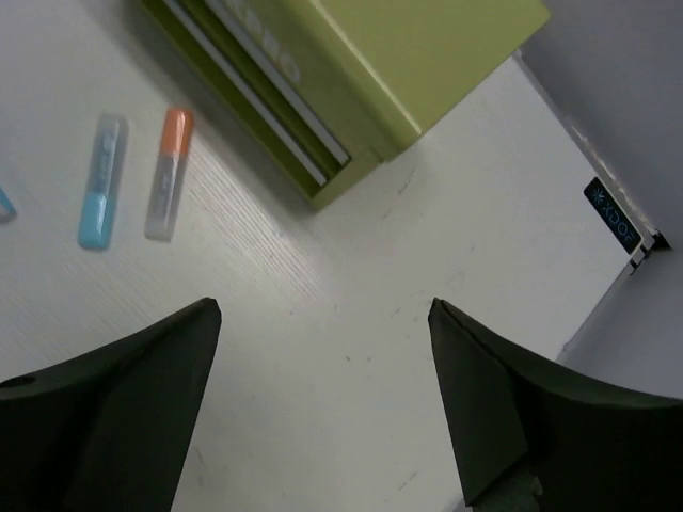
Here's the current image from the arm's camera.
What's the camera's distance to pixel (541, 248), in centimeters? That's 50.0 cm.
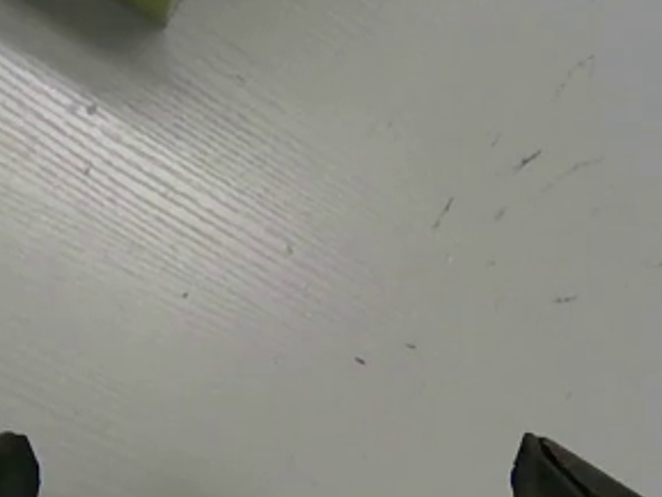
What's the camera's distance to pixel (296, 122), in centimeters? That's 35.9 cm.
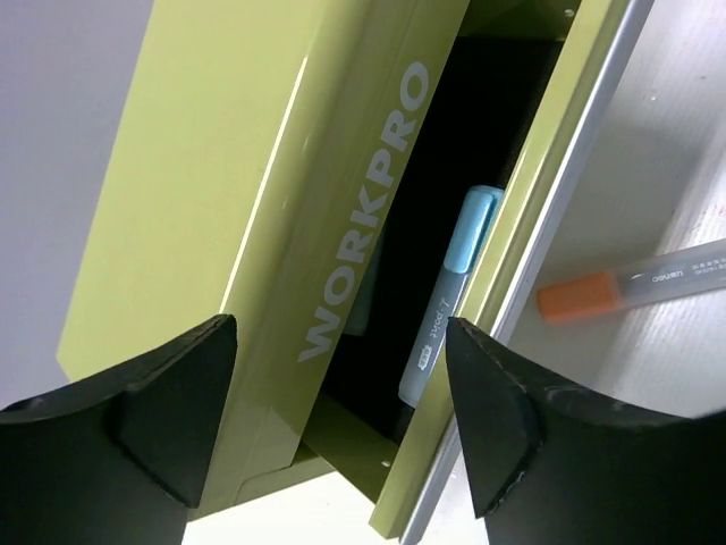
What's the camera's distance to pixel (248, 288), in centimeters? That's 15.9 cm.
